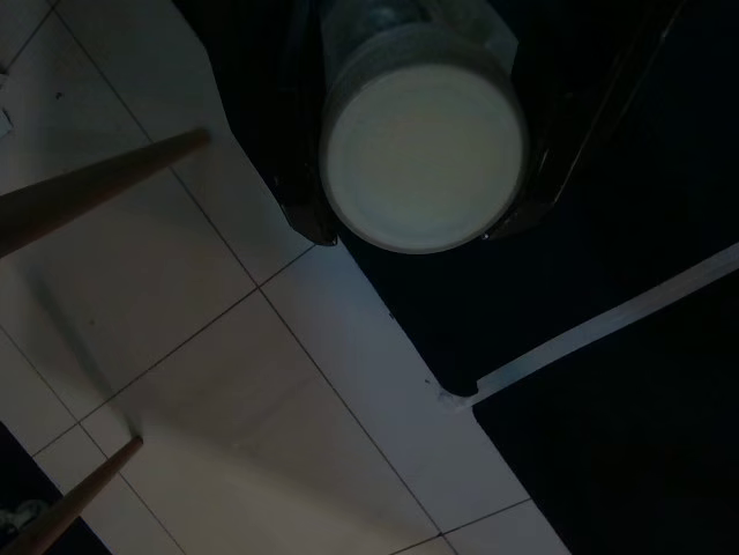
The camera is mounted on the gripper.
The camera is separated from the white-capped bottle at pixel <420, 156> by 7.0 centimetres.
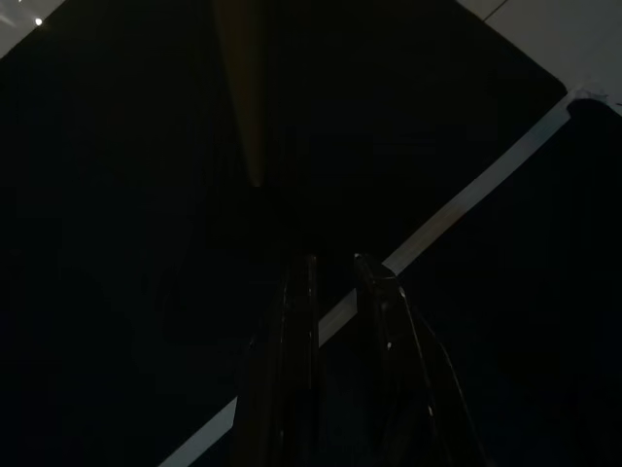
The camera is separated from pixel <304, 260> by 11.2 centimetres.
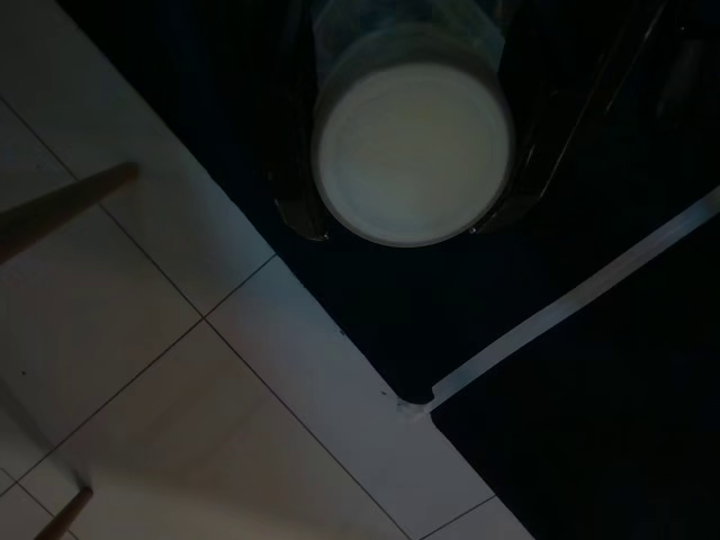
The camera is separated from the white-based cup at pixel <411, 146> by 6.9 centimetres.
